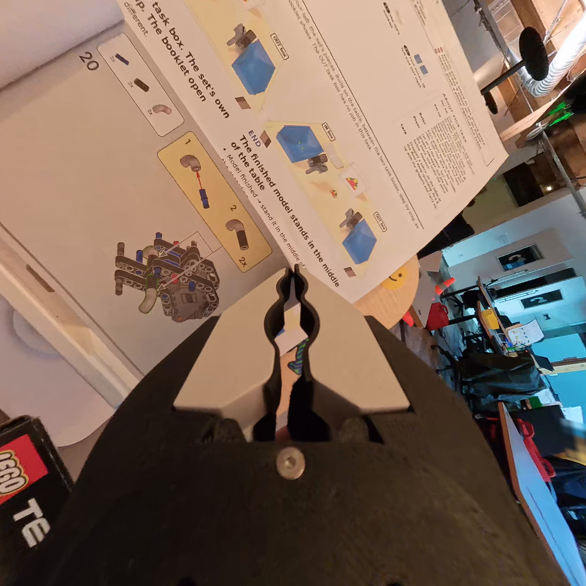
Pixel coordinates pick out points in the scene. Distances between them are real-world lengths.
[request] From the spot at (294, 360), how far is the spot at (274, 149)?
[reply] 0.149 meters
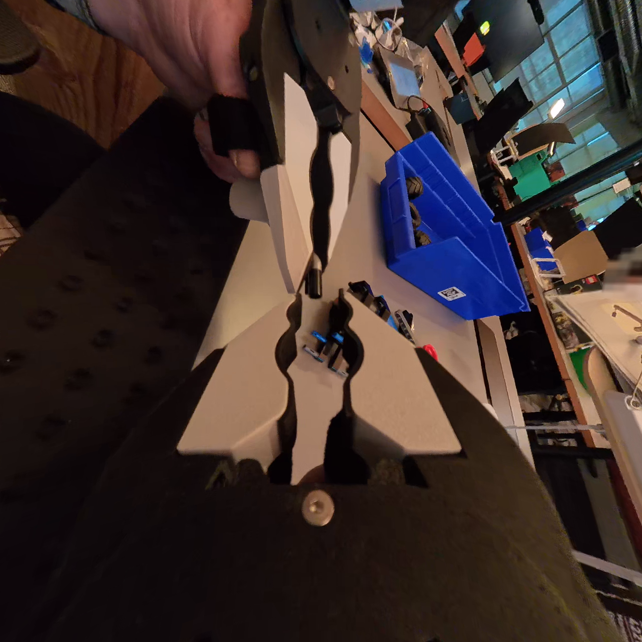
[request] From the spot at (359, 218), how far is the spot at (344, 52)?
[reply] 0.240 meters
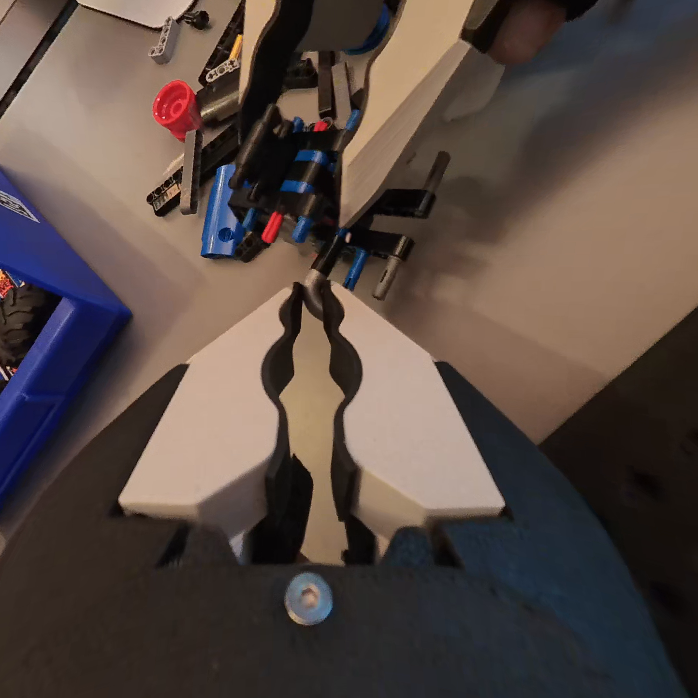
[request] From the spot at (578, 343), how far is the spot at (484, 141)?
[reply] 0.102 meters
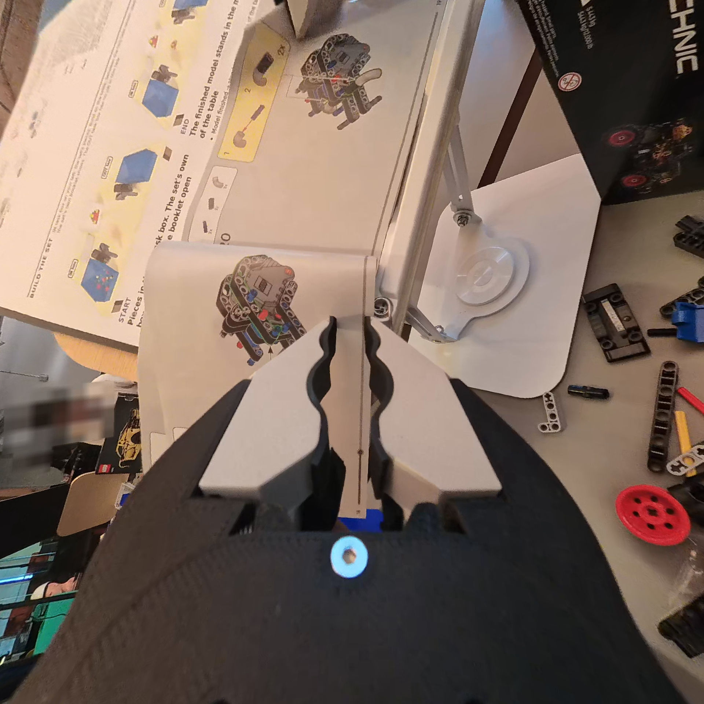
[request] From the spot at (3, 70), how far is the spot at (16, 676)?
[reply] 7.073 meters
